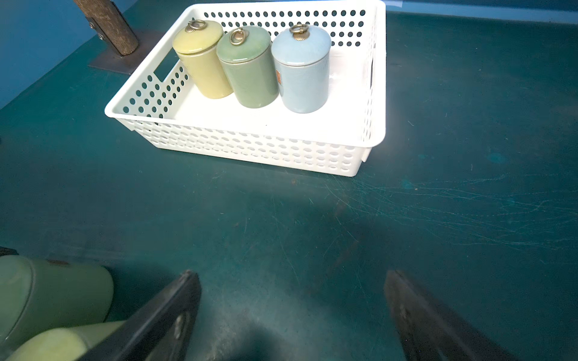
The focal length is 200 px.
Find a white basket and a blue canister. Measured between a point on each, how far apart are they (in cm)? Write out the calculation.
White basket: at (324, 140), depth ≈ 21.3 cm
Blue canister: at (302, 45), depth ≈ 26.3 cm
Offset in the image plane ≈ 12.4 cm
Depth offset = 26.3 - 21.3 = 5.0 cm
Straight-line distance = √(offset in the image plane² + depth offset²) = √(12.4² + 5.0²) = 13.4 cm
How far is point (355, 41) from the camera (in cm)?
35.1
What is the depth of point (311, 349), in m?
0.196
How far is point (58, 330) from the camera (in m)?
0.149
